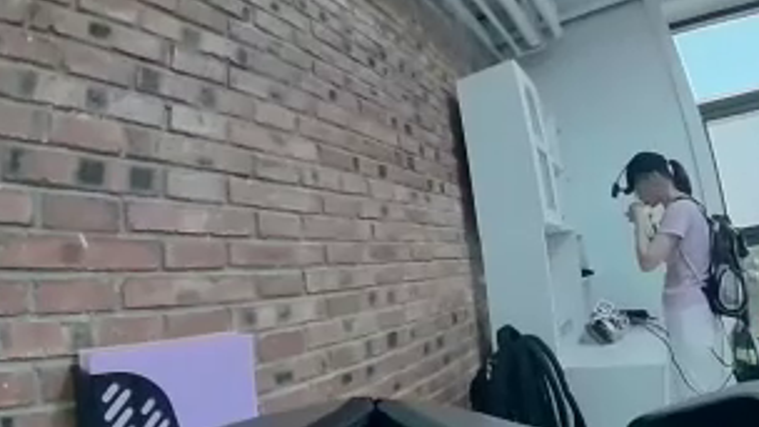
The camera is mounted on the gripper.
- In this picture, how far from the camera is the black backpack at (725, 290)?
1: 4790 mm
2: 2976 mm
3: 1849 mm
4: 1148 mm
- 4: 1148 mm
